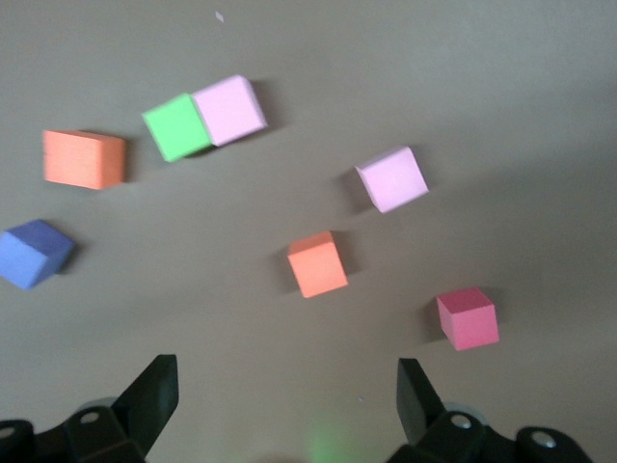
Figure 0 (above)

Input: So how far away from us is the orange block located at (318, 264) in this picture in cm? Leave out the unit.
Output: 48
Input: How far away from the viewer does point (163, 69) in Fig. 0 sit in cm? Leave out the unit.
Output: 47
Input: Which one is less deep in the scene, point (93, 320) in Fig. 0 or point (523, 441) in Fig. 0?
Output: point (523, 441) in Fig. 0
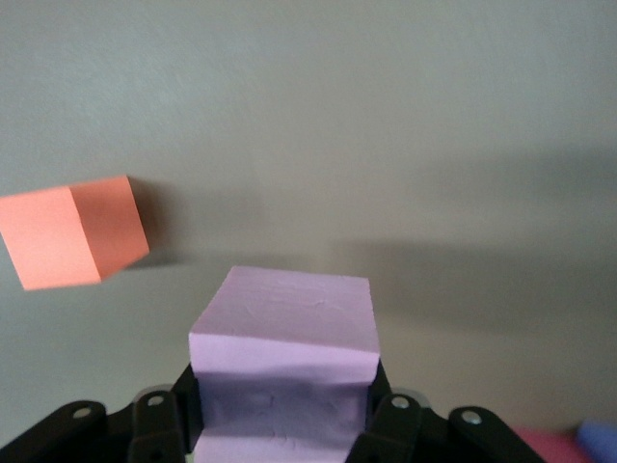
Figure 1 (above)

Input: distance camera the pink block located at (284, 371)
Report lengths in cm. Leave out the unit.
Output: 12
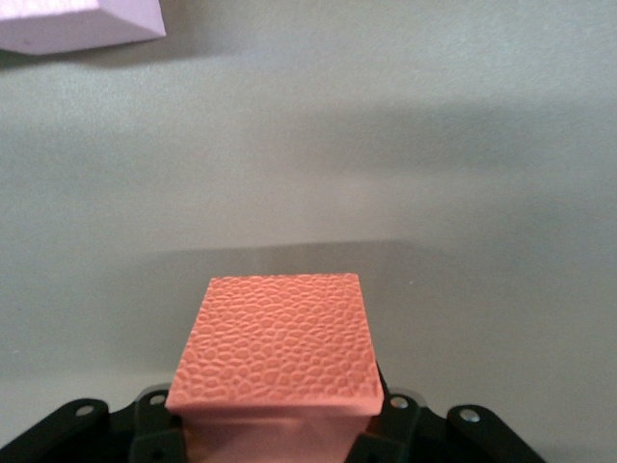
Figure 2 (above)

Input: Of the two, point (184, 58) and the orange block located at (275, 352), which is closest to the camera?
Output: orange block located at (275, 352)
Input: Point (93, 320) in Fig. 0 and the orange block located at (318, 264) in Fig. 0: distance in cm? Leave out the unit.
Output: 36
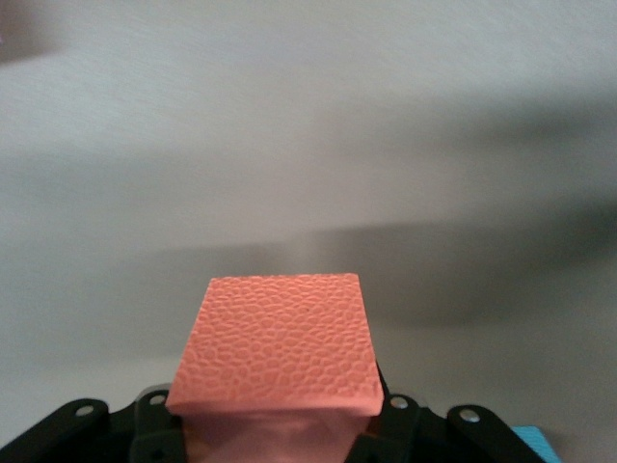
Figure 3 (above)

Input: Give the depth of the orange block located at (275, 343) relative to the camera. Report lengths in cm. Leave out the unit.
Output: 12
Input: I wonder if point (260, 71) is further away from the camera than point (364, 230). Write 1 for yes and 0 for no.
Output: 0
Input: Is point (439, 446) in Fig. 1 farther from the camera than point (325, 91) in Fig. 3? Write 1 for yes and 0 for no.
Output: 0
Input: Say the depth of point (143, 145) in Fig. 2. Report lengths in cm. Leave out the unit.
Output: 19
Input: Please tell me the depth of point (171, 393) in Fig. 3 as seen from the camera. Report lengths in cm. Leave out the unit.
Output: 10
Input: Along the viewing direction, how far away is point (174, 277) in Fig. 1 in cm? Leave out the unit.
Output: 30
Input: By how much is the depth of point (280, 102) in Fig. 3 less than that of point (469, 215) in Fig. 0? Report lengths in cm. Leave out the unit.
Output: 32
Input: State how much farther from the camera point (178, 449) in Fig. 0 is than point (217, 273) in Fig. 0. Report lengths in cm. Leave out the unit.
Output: 8
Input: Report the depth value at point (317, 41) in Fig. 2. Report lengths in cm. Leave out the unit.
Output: 17
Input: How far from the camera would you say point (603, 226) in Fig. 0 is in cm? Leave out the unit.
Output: 54
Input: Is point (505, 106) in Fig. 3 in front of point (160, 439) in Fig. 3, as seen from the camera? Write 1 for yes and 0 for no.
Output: 0
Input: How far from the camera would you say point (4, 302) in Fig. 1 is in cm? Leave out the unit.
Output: 33
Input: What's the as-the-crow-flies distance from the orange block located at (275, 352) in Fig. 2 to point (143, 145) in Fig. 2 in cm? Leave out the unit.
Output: 13
